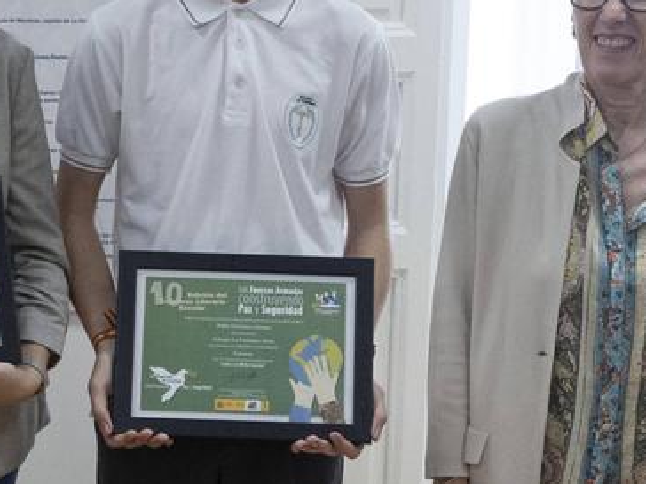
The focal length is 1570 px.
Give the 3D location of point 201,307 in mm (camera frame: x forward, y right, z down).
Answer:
(2024, -156, 84)

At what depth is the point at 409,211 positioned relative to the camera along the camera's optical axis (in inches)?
115

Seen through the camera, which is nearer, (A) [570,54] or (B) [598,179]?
(B) [598,179]

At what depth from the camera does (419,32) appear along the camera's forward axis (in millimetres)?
2890

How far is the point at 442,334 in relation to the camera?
7.00 ft

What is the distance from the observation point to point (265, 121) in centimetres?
205

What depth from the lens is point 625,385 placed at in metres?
2.06

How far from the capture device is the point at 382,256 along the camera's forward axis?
7.26 feet

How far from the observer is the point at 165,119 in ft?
6.80

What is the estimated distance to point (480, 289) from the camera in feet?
6.92

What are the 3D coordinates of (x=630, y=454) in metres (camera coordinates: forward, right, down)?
(2.08, 0.38, 0.27)

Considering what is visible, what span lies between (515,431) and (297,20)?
0.60 m

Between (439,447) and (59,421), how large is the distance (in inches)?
39.3

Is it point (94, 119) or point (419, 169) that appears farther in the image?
point (419, 169)

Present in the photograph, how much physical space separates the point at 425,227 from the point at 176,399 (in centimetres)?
102

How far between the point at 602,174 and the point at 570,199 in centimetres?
6

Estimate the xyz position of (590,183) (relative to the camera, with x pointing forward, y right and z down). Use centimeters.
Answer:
(208, 33, -7)

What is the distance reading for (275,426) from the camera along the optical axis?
6.67ft

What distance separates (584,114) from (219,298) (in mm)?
519

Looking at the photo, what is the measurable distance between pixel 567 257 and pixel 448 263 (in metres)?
0.16

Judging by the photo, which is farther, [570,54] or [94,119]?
[570,54]
